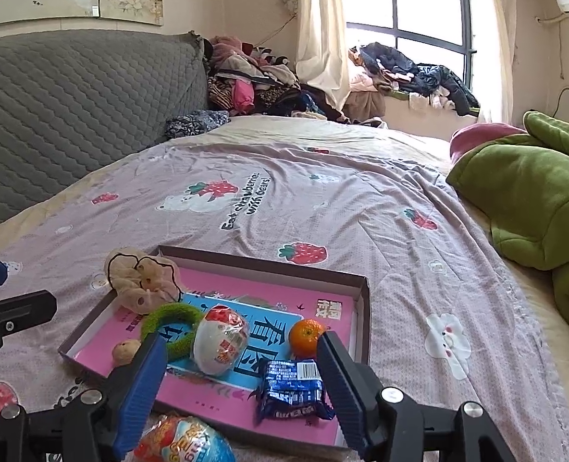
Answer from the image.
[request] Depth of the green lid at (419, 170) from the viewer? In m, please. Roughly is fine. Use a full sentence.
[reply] I can't tell, because I don't see any green lid.
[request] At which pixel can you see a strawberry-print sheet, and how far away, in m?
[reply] (343, 213), 0.57 m
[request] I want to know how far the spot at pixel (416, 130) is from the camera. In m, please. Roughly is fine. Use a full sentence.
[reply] Relative to the camera, the spot at pixel (416, 130) sits at a depth of 2.50 m.
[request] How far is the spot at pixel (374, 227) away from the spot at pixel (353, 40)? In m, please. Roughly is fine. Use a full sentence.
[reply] The real-world distance between the spot at pixel (374, 227) and the spot at pixel (353, 40) is approximately 2.99 m.
